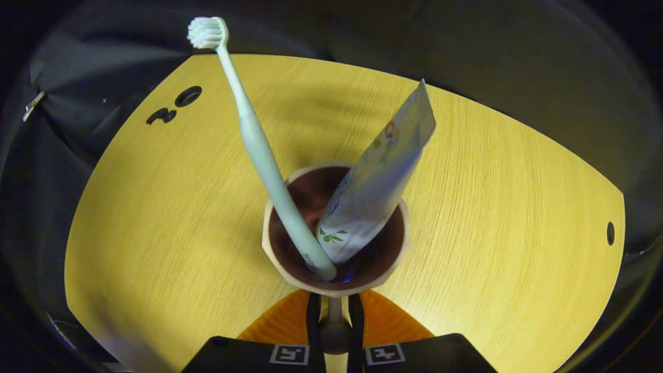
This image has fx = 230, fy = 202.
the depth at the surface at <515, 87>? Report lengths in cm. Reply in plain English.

The surface at <515, 87> lies at roughly 20.8 centimeters from the camera.

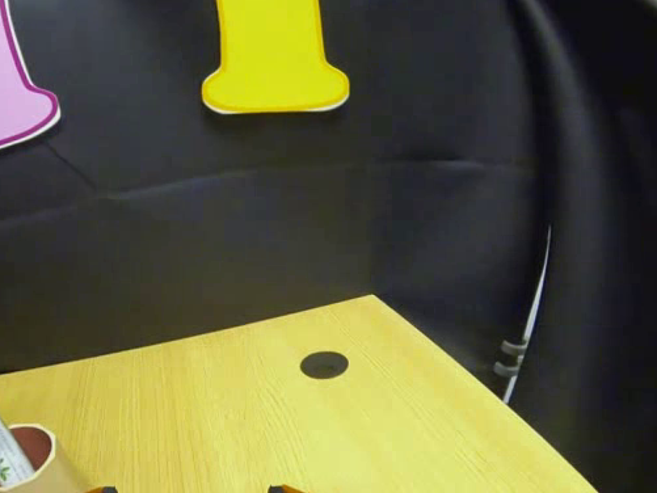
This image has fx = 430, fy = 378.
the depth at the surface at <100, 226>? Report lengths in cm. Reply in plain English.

The surface at <100, 226> lies at roughly 41.8 centimeters from the camera.

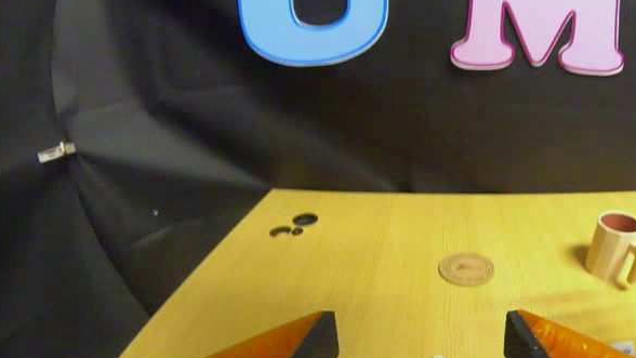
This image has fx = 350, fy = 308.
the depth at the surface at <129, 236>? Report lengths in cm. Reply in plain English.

The surface at <129, 236> lies at roughly 76.5 centimeters from the camera.

